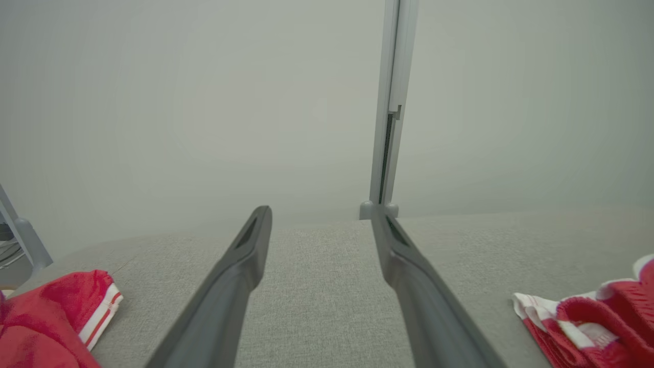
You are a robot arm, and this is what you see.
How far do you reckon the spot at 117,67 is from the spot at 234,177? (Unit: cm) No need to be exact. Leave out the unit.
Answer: 34
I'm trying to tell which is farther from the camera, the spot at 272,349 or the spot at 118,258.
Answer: spot at 118,258
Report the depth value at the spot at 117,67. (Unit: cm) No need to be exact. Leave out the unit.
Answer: 52
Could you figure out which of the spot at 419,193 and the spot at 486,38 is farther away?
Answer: spot at 419,193
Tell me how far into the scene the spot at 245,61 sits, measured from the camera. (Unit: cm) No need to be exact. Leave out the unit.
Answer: 54
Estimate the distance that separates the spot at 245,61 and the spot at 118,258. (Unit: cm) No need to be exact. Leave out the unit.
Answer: 45
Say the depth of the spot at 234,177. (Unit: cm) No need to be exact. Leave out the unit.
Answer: 66
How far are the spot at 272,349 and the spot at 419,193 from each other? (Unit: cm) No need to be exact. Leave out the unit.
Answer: 61
